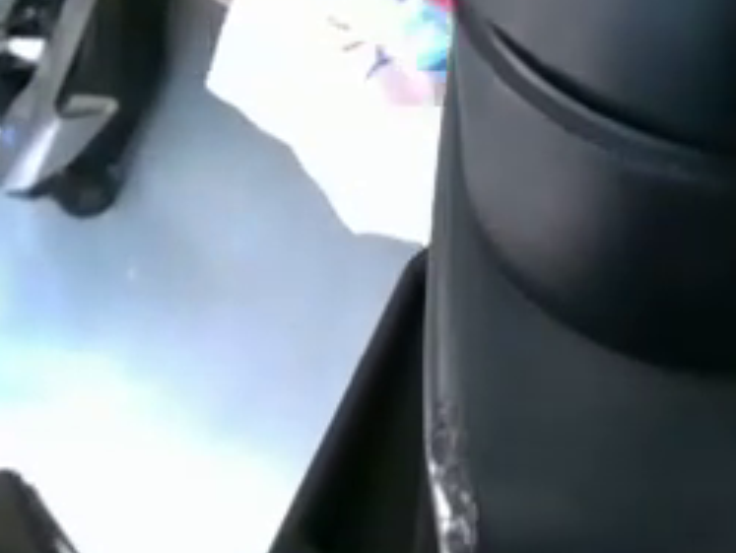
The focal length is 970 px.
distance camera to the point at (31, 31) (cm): 218
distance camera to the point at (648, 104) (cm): 5
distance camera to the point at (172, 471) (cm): 189
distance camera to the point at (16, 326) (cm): 249
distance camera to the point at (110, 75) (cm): 210
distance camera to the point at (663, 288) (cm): 6
